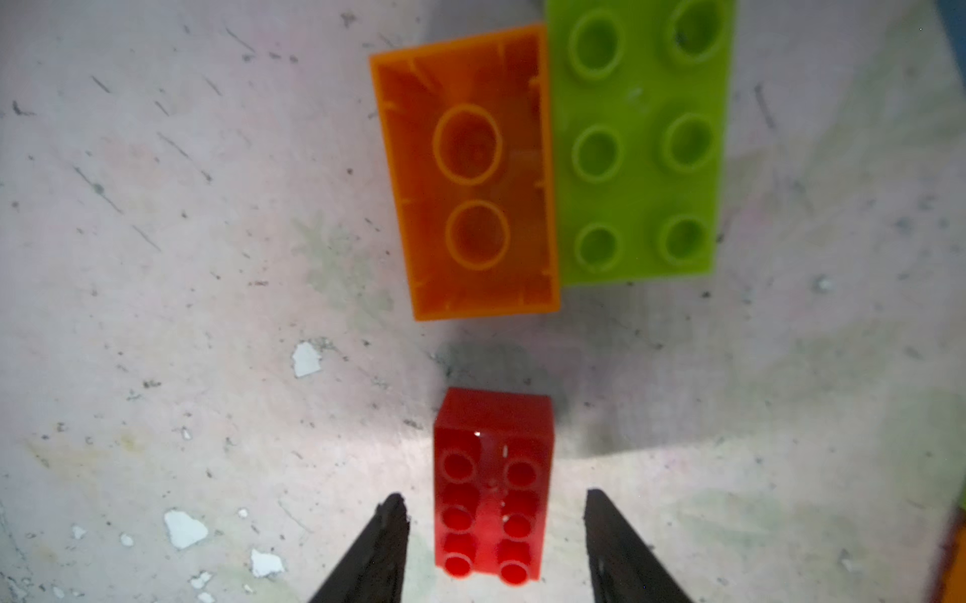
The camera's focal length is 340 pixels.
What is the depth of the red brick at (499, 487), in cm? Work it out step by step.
True span ≈ 3.1 cm
Edges: (433, 482), (548, 492)
Span in the image = sqrt((548 - 433)^2 + (492 - 482)^2) = 115 px
Depth = focal length * true span / span in the image = 340 * 3.1 / 115 = 9.2 cm
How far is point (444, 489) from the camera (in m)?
0.091
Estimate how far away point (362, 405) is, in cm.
11.3
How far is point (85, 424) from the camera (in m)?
0.132
